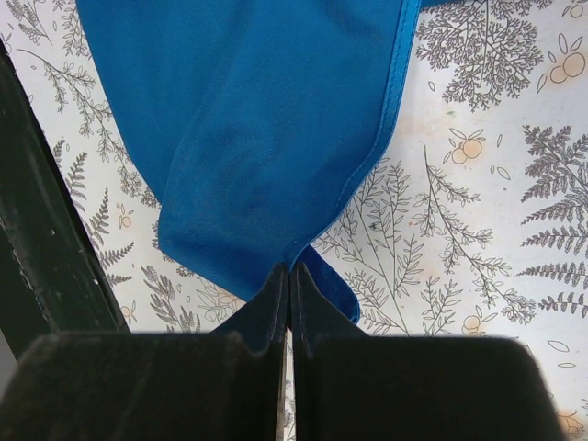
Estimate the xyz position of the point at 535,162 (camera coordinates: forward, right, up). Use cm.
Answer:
(19.3, 13.0, 3.4)

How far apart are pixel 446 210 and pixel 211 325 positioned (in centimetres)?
18.0

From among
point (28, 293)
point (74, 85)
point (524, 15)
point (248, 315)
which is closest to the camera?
point (248, 315)

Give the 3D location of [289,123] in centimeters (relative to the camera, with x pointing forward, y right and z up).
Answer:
(20.4, -0.3, 5.7)

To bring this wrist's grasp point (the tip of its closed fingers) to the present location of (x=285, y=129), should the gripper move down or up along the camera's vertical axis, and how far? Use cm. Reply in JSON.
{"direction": "up", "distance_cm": 7.3}

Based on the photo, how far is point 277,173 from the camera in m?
0.209

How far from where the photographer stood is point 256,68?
0.660 ft

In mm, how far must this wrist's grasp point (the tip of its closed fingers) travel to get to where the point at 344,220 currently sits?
85

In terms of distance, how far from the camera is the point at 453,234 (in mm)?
211

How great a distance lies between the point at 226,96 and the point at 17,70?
16.7 cm

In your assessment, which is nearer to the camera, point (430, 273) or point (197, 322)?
point (430, 273)

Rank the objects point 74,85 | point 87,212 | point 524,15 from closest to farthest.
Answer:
point 524,15
point 74,85
point 87,212

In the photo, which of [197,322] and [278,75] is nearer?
[278,75]

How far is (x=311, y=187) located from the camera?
0.677 ft

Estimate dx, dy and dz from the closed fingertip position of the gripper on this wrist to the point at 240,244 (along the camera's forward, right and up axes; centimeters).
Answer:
(7.3, -3.2, 0.7)

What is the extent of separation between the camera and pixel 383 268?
8.88 inches

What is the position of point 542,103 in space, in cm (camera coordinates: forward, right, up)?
(18.6, 12.9, 6.3)

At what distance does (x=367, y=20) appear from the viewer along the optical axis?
7.25 inches

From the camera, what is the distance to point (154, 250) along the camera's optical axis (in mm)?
262

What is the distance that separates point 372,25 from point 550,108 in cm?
10.2

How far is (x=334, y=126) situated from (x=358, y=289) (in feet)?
0.340

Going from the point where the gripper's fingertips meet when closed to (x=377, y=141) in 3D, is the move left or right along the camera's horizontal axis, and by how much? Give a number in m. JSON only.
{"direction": "right", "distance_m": 0.046}

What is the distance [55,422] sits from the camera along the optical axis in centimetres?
2.9

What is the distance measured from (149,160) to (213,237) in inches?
2.77

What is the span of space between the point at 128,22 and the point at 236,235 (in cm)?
14.7

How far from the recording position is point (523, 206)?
0.653ft
